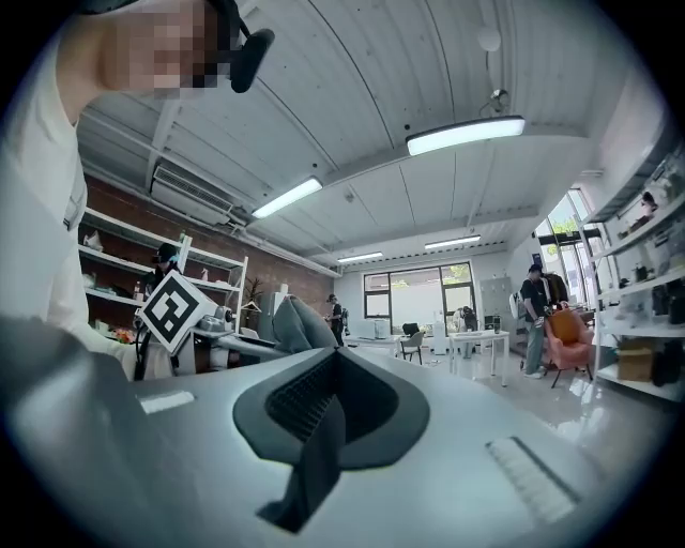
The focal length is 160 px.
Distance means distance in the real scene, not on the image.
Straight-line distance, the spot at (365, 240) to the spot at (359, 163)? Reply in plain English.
Measured in 3D, the distance from the spot at (365, 240) to the spot at (359, 163) is 6.7 ft.
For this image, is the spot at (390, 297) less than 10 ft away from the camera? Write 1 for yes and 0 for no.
0
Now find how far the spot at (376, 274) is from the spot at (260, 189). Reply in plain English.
The spot at (376, 274) lies at a distance from the spot at (260, 189) of about 12.8 ft.
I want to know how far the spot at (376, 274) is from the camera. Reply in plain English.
The distance between the lens and the spot at (376, 274) is 16.4 ft.
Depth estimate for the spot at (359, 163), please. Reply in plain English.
The spot at (359, 163) lies at roughly 5.7 ft from the camera.
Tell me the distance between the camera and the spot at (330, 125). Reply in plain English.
The range from the camera to the spot at (330, 125) is 4.3 ft.
